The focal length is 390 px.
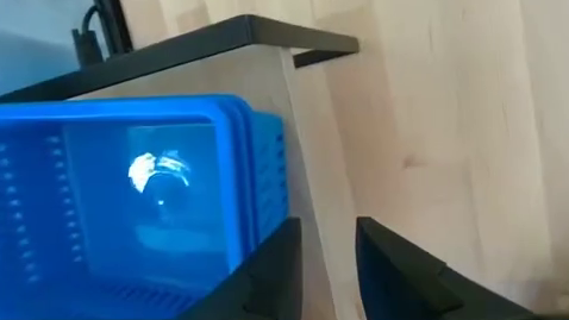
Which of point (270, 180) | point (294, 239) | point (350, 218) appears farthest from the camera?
point (350, 218)

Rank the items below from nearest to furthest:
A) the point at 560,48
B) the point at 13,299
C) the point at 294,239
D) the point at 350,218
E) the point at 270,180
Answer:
the point at 294,239 → the point at 270,180 → the point at 13,299 → the point at 560,48 → the point at 350,218

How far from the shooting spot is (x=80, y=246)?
0.732ft

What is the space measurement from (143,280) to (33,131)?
0.096 metres

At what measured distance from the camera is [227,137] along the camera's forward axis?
13.5cm

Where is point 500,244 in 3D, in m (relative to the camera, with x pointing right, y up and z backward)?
(0.168, -0.066, -0.294)

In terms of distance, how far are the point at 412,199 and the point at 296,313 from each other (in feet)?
0.830

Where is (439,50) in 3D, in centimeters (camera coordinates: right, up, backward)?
(11.4, 8.0, -28.3)

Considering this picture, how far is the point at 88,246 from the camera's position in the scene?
22.4 centimetres

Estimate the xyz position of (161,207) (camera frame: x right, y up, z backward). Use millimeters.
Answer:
(-64, -25, -205)

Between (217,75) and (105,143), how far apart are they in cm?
7.3

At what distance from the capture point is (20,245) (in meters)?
0.202

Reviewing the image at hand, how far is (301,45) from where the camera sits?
0.647ft

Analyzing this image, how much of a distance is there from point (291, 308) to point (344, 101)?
0.265m

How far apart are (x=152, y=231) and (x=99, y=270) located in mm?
46

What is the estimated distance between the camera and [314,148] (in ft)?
1.114

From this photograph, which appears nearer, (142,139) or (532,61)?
(142,139)

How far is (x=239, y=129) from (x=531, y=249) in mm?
265

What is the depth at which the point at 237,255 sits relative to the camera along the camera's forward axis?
13.8cm

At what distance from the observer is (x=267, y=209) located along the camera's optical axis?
0.527 feet

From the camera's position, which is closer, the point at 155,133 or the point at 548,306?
the point at 155,133

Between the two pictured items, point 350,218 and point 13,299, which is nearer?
point 13,299

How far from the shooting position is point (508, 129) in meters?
0.275
